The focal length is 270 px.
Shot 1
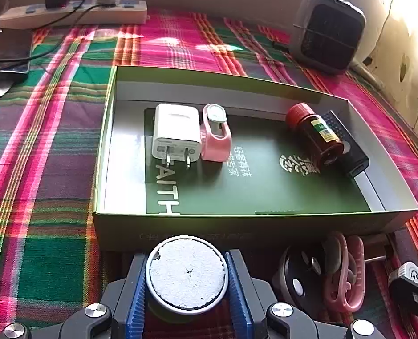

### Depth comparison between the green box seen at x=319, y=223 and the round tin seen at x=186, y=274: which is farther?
green box

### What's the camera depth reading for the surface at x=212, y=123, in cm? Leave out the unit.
19.9

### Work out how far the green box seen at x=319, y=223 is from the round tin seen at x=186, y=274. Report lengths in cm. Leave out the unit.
8.8

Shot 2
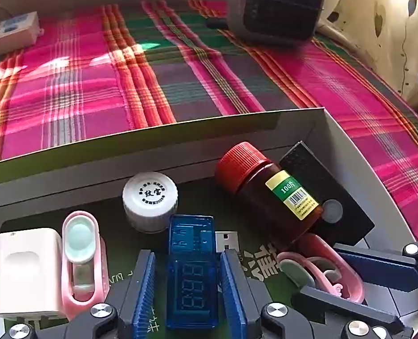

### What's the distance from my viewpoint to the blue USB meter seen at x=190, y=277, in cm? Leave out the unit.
11.1

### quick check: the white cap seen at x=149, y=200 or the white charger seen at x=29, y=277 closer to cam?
white charger

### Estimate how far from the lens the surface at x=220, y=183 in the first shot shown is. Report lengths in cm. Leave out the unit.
18.7

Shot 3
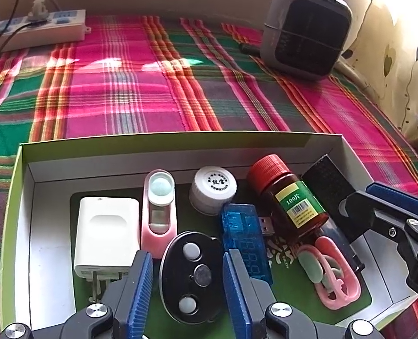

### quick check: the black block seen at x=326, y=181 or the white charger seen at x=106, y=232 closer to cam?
white charger

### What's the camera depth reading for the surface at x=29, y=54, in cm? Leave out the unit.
26.0

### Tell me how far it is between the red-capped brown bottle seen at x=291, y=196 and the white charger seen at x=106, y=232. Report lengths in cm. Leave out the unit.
10.7

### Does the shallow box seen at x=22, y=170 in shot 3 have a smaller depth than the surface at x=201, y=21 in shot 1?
yep

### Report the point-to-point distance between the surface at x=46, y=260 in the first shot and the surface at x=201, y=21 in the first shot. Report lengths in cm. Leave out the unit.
47.4

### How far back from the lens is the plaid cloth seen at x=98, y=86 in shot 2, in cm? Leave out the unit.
21.2

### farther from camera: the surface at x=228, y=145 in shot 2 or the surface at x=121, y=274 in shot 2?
surface at x=228, y=145 in shot 2

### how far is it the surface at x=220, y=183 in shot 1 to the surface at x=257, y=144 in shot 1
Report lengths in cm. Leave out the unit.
6.1

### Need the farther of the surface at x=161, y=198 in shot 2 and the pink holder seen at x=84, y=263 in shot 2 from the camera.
surface at x=161, y=198 in shot 2

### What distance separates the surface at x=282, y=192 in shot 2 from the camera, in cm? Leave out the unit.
12.7

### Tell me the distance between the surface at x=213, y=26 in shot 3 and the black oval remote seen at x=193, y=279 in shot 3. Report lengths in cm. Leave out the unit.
44.2

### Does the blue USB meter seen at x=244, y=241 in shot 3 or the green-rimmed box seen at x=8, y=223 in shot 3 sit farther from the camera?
blue USB meter

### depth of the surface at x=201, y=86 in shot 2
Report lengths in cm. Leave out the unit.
23.1

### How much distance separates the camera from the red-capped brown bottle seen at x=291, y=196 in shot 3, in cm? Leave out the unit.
16.1

